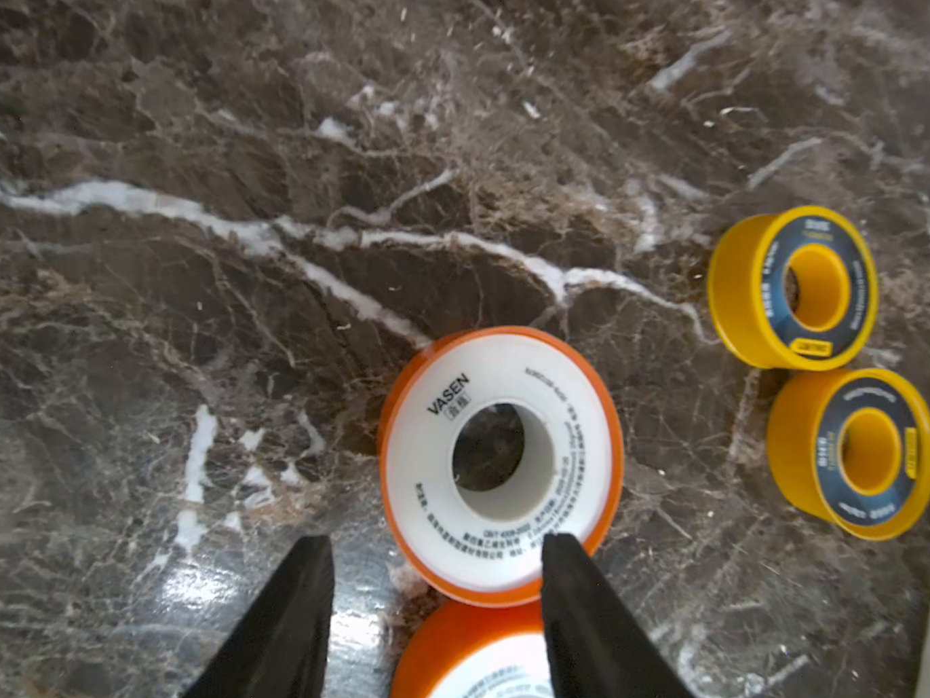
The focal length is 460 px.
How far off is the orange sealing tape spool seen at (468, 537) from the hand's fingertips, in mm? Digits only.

40

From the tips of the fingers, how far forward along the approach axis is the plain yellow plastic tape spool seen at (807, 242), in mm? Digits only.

89

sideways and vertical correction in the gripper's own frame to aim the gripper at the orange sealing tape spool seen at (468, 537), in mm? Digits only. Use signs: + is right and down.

(+10, +29)

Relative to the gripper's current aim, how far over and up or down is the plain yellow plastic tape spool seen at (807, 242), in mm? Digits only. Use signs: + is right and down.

(+132, -31)

